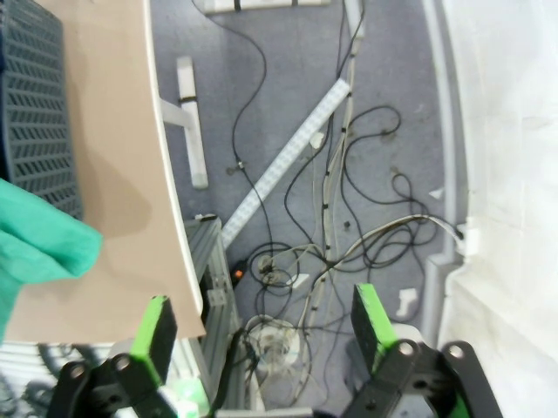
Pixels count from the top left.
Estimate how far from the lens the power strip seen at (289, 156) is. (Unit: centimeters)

121.8

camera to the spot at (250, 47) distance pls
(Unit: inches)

43.9

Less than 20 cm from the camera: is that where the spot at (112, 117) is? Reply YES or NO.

NO

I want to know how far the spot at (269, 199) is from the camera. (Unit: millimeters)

1253

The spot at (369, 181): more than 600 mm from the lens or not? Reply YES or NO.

YES

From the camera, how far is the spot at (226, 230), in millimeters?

1265

